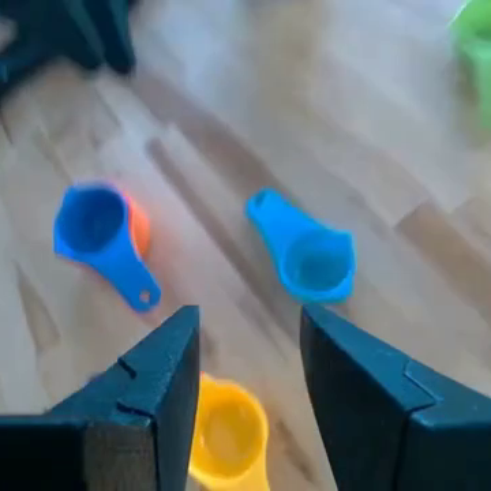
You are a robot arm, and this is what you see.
Question: Direction in the image for moving the yellow cup near (229, 435) to the blue measuring cup near (311, 251)? Answer up or down.
Answer: up

Question: Someone wants to drag the yellow cup near (229, 435) to the blue measuring cup near (311, 251). Do they drag it right or left in the picture?
Answer: right

Question: Does the blue measuring cup near (311, 251) measure more than 3 cm in width? Answer yes or no.
Answer: yes

